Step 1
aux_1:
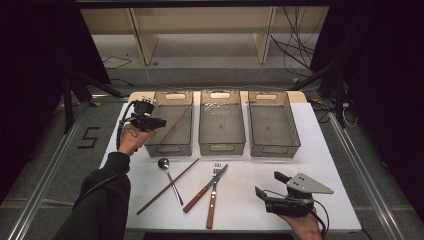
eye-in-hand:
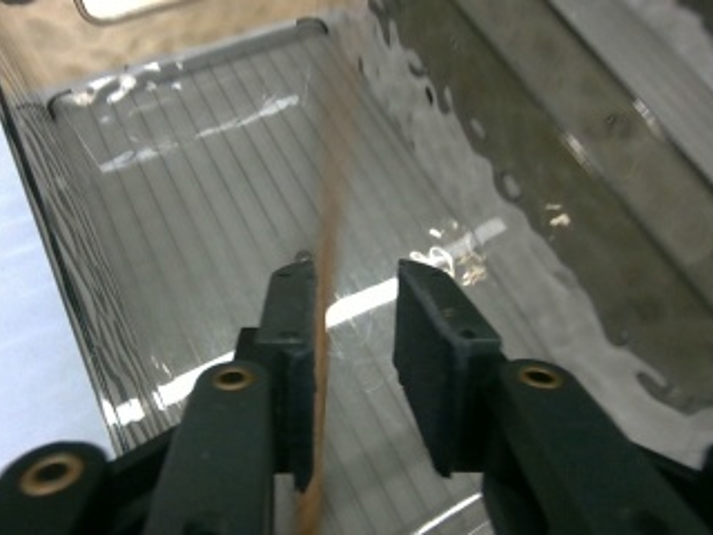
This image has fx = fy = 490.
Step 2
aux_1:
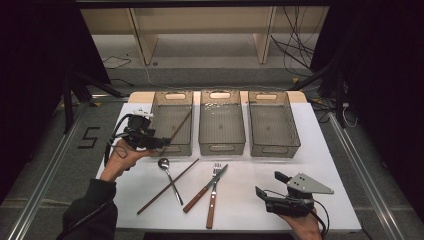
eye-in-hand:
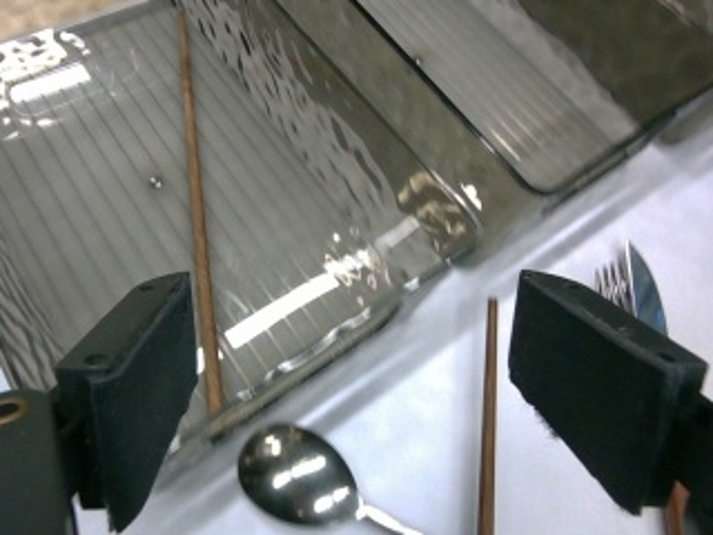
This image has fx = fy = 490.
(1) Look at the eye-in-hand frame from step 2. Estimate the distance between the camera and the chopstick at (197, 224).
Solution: 0.235m
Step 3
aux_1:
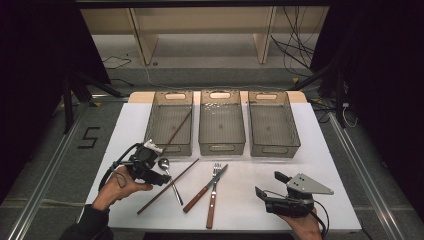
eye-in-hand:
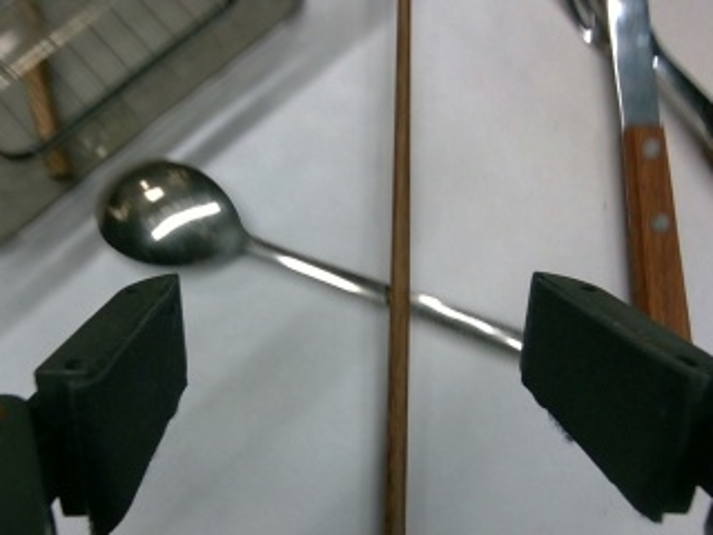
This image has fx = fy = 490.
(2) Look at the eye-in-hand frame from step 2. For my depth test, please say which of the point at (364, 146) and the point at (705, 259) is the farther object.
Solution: the point at (705, 259)
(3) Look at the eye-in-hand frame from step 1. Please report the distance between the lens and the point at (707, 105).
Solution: 0.284m
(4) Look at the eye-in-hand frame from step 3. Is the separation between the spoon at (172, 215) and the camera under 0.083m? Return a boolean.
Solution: false
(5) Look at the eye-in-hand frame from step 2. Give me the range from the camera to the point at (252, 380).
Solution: 0.214m
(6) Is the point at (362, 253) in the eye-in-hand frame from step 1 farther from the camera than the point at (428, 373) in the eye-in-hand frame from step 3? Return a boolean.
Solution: true
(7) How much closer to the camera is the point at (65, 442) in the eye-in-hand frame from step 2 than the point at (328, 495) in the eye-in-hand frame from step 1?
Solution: 0.113m
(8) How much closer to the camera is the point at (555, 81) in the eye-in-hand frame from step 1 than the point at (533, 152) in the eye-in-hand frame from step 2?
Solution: 0.116m
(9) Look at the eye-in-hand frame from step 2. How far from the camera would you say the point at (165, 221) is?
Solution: 0.236m
